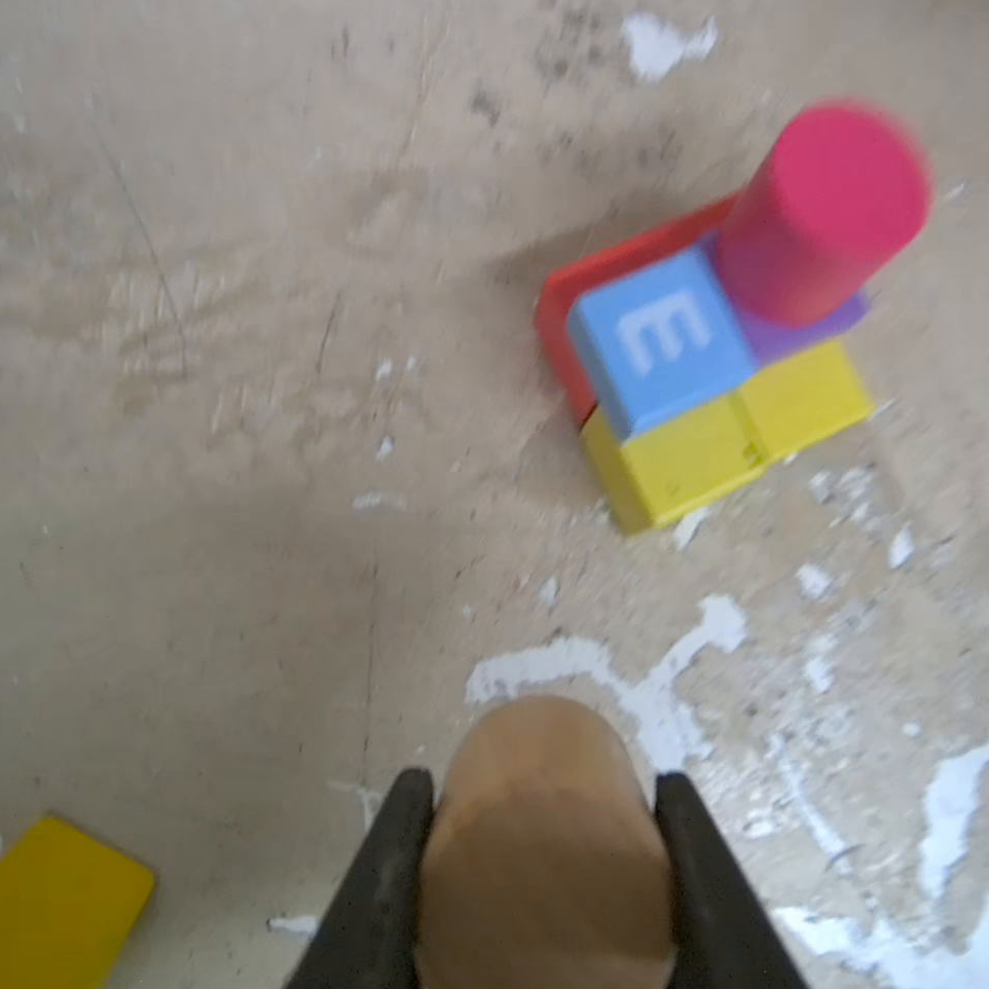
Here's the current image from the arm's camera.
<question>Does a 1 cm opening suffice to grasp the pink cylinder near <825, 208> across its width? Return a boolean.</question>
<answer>false</answer>
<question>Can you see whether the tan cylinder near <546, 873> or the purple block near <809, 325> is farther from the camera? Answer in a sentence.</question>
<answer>For the tan cylinder near <546, 873> versus the purple block near <809, 325>, the deeper object is the purple block.</answer>
